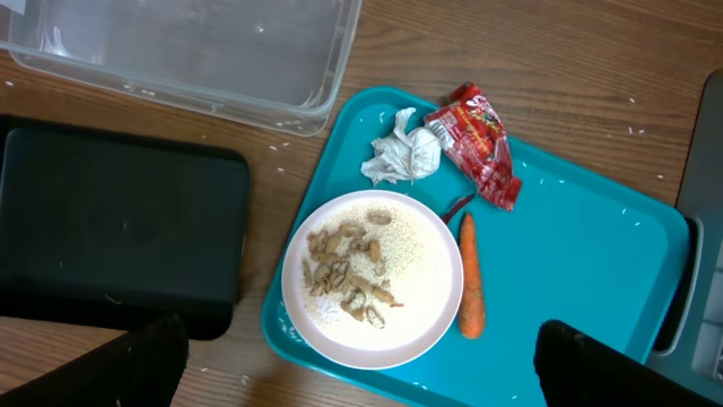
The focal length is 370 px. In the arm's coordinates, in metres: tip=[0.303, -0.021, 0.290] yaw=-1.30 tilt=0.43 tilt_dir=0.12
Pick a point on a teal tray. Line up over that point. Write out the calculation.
Teal tray: at (583, 254)
Spot straight below the gripper: (341, 227)
Error right in the image ~ 0.270 m
Error up in the image ~ -0.030 m
Image right, in the arm's axes = (cos(yaw), sin(yaw)) = (cos(-1.30), sin(-1.30)) = (0.267, -0.964)
Image up, in the arm's axes = (-sin(yaw), cos(yaw)) = (0.964, 0.267)
Move = error right * image right + error up * image up = 0.270 * (0.267, -0.964) + (-0.030) * (0.964, 0.267) = (0.043, -0.268) m
New position = tip + move = (0.303, -0.021) + (0.043, -0.268) = (0.346, -0.289) m
Length of the move = sqrt(0.043**2 + (-0.268)**2) = 0.271 m
Lined up to begin with (within 0.02 m)? 0.271 >= 0.02, so no
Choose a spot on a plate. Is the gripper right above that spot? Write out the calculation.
Plate: at (353, 356)
Spot straight below the gripper: (341, 227)
Error right in the image ~ 0.014 m
Error up in the image ~ -0.137 m
Image right, in the arm's axes = (cos(yaw), sin(yaw)) = (cos(-1.30), sin(-1.30)) = (0.267, -0.964)
Image up, in the arm's axes = (-sin(yaw), cos(yaw)) = (0.964, 0.267)
Move = error right * image right + error up * image up = 0.014 * (0.267, -0.964) + (-0.137) * (0.964, 0.267) = (-0.128, -0.050) m
New position = tip + move = (0.303, -0.021) + (-0.128, -0.050) = (0.175, -0.071) m
Length of the move = sqrt((-0.128)**2 + (-0.050)**2) = 0.137 m
Lined up (within 0.02 m)? 0.137 >= 0.02, so no
